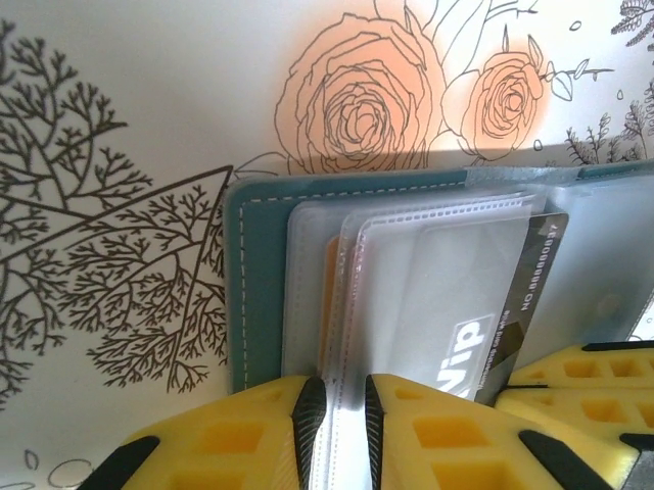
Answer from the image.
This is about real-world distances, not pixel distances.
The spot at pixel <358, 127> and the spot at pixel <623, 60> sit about 9.3 centimeters from each other.
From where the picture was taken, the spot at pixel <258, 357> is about 8.6 centimeters away.
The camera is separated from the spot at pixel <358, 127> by 8.0 centimeters.
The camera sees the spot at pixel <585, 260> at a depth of 12.3 centimeters.
